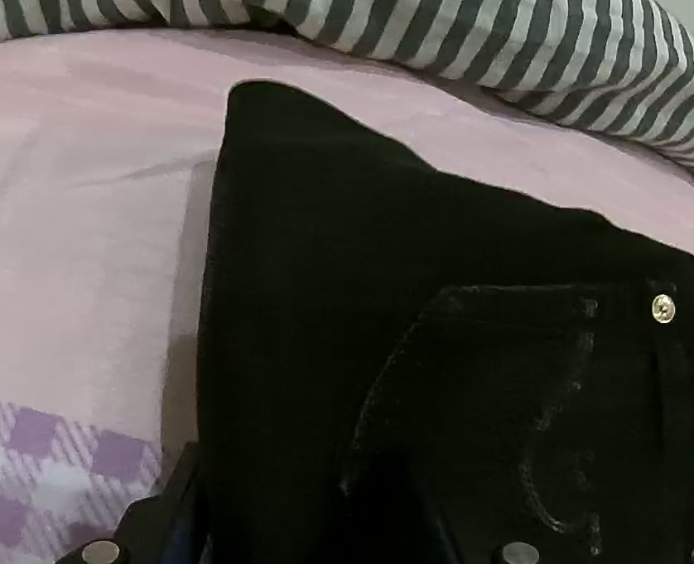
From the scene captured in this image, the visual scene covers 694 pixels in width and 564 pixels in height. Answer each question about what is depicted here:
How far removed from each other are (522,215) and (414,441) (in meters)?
0.070

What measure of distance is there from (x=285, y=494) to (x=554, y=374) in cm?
8.3

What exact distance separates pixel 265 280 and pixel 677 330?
0.450 feet

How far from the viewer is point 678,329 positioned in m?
0.148

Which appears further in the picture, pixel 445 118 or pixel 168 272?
pixel 445 118

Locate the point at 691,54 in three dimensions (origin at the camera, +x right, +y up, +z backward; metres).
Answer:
(0.202, 0.135, -0.224)

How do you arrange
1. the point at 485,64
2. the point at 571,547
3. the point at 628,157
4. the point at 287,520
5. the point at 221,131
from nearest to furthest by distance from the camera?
1. the point at 287,520
2. the point at 571,547
3. the point at 221,131
4. the point at 485,64
5. the point at 628,157

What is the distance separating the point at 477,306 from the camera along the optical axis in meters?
0.129

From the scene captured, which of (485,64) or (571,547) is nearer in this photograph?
(571,547)

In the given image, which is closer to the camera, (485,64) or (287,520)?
(287,520)

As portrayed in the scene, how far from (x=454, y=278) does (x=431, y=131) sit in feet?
0.373

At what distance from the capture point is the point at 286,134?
0.428 feet

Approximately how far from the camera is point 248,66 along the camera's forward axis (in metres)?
0.201

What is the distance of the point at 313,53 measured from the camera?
21.4 centimetres

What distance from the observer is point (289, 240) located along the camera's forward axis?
0.115m

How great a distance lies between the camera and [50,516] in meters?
0.105

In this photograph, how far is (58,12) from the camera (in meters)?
0.175

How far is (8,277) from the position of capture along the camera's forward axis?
0.132m

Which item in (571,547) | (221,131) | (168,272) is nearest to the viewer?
(571,547)

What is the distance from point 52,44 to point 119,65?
0.124 feet

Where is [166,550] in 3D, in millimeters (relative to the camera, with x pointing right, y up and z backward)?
(-29, -44, -72)

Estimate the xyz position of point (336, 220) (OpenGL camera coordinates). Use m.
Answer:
(-0.002, 0.014, -0.120)

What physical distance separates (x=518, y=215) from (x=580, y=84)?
13.9cm
